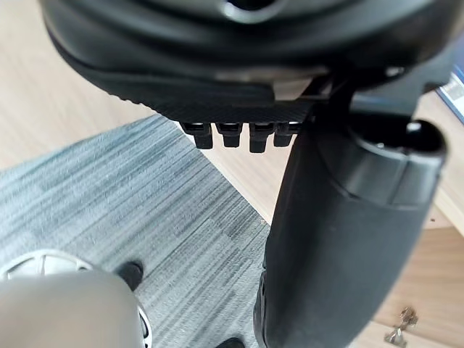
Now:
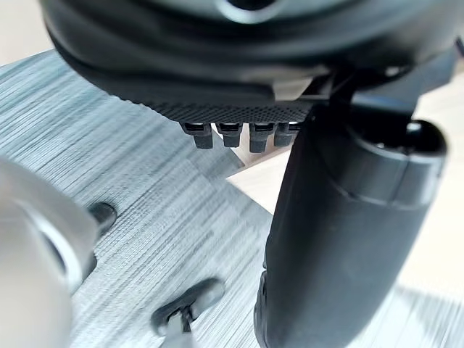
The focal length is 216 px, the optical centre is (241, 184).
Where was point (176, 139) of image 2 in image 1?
[202, 200]
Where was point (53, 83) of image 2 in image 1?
[101, 157]
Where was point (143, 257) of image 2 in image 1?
[167, 320]
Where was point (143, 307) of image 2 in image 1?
out of view
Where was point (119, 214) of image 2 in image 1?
[146, 275]
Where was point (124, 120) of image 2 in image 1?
[157, 186]
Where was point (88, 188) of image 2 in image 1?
[121, 250]
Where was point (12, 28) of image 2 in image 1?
[71, 122]
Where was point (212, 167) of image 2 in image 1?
[235, 226]
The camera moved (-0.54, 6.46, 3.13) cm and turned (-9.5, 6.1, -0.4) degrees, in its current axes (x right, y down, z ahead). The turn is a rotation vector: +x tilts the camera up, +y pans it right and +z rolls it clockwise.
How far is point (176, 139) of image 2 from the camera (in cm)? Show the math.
Match in image 1: (202, 200)
Lens distortion: small
With the camera's turn undone = (202, 200) rotated by (9.5, -6.1, 0.4) degrees = (178, 164)
Shift in y = 164 - 139 = 25 px
Pixels from centre = 164 - 184 = -20 px
Depth = (focal length * move down - pixels from centre * move ahead) / shift = (216 * 6.46 - (-20) * 3.13) / 25 = (1395.36 - (-62.6)) / 25 = 1457.96 / 25 = 58.3 cm
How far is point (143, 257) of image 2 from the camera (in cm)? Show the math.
Match in image 1: (167, 320)
Lens distortion: small
With the camera's turn undone = (167, 320) rotated by (9.5, -6.1, 0.4) degrees = (147, 278)
Shift in y = 278 - 257 = 21 px
Pixels from centre = 278 - 184 = 94 px
Depth = (focal length * move down - pixels from centre * move ahead) / shift = (216 * 6.46 - 94 * 3.13) / 21 = (1395.36 - 294.22) / 21 = 1101.14 / 21 = 52.4 cm
